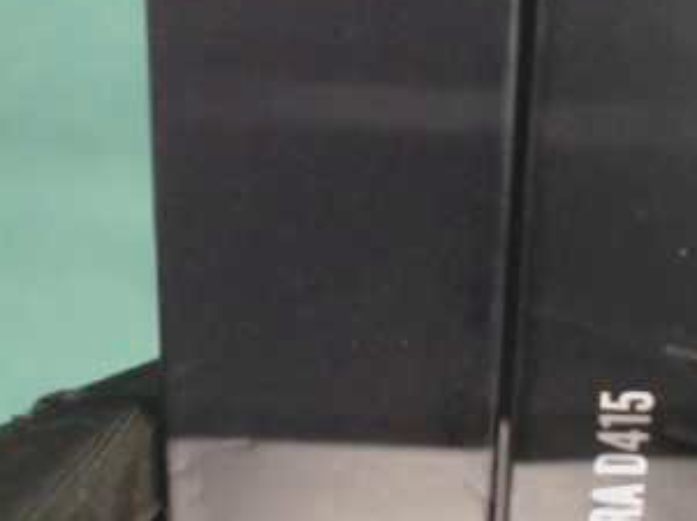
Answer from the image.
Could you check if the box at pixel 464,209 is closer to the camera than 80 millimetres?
nope
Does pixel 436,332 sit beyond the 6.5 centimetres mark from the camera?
yep
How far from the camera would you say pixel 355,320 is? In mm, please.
approximately 129 millimetres
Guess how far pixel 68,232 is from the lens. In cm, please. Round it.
approximately 45 centimetres
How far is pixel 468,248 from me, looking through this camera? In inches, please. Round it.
approximately 5 inches
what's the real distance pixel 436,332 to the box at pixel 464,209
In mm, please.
approximately 11 millimetres
